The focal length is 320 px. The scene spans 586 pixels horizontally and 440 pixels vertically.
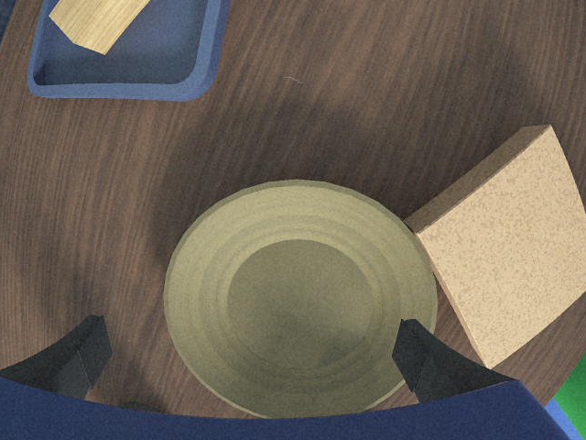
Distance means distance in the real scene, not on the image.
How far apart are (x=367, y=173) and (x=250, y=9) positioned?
11.4 cm

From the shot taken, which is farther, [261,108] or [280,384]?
[280,384]

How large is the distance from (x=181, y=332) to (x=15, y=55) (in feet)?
0.855

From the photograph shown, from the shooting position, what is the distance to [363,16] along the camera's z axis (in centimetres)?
15.2

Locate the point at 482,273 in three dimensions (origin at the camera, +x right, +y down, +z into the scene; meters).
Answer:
(0.097, 0.027, 0.144)

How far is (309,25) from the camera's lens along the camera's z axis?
15.5 centimetres

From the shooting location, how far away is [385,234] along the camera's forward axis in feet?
0.516

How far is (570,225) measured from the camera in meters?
0.134

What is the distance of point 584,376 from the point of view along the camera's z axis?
0.228 m

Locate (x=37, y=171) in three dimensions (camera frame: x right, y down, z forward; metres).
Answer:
(-0.191, -0.037, 0.188)

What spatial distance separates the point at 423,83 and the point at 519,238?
0.096m

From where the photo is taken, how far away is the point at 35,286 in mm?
210

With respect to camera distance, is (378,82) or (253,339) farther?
(253,339)

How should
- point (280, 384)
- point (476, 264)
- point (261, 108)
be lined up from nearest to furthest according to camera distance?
point (476, 264) → point (261, 108) → point (280, 384)

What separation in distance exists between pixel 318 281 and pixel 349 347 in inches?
1.92

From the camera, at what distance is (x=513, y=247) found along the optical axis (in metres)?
0.140

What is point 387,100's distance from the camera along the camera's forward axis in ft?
0.527

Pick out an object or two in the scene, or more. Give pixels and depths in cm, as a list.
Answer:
- box [510,243]: 14.0 cm
- block [95,20]: 13.3 cm
- plate [297,299]: 18.3 cm
